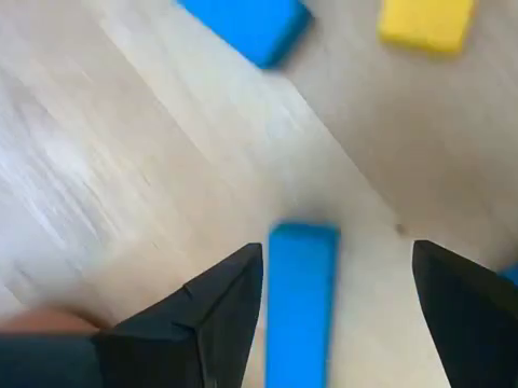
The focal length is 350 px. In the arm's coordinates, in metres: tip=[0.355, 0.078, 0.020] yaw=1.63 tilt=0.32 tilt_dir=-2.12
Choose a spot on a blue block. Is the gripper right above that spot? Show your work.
Blue block: pixel (302, 244)
Going straight down, the gripper lands at: (353, 237)
Gap right in the image ≈ -0.016 m
Gap up in the image ≈ 0.001 m
Image right, in the arm's axes = (cos(yaw), sin(yaw)) = (cos(1.63), sin(1.63)) = (-0.059, 0.998)
Image up, in the arm's axes = (-sin(yaw), cos(yaw)) = (-0.998, -0.059)
Move = gap right · image right + gap up · image up = -0.016 · (-0.059, 0.998) + 0.001 · (-0.998, -0.059) = (0.000, -0.016) m
Goal = tip + move = (0.355, 0.078) + (0.000, -0.016) = (0.355, 0.062) m
Distance to move = √(0.000² + (-0.016)²) = 0.016 m
Lined up (within 0.02 m)? 0.016 < 0.02, so yes
